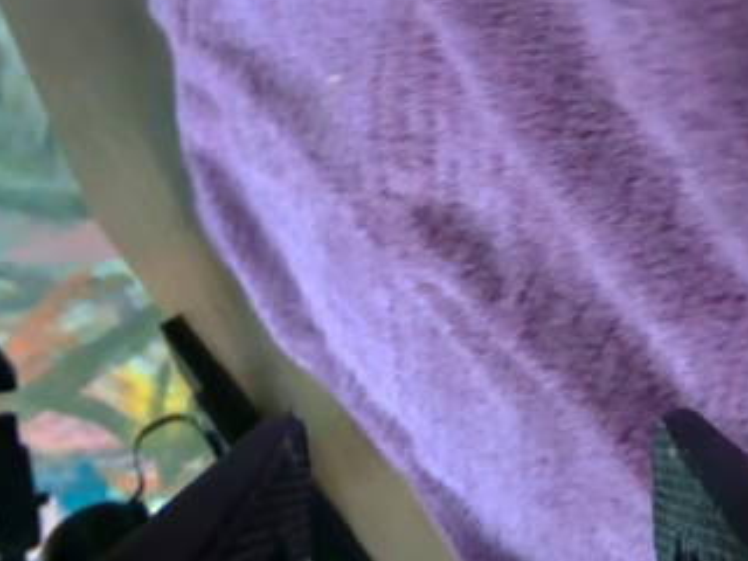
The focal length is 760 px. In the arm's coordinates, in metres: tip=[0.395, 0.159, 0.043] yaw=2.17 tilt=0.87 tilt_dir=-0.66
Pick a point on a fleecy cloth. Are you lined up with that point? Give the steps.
Fleecy cloth: at (611, 150)
Going straight down, the gripper lands at: (723, 274)
Gap right in the image ≈ -0.025 m
Gap up in the image ≈ 0.011 m
Image right, in the arm's axes = (cos(yaw), sin(yaw)) = (cos(2.17), sin(2.17)) = (-0.564, 0.826)
Image up, in the arm's axes = (-sin(yaw), cos(yaw)) = (-0.826, -0.564)
Move = gap right × image right + gap up × image up = -0.025 × (-0.564, 0.826) + 0.011 × (-0.826, -0.564) = (0.005, -0.027) m
New position = tip + move = (0.395, 0.159) + (0.005, -0.027) = (0.400, 0.132) m
Length of the move = √(0.005² + (-0.027)²) = 0.027 m
Lined up (within 0.02 m)? 0.027 ≥ 0.02, so no
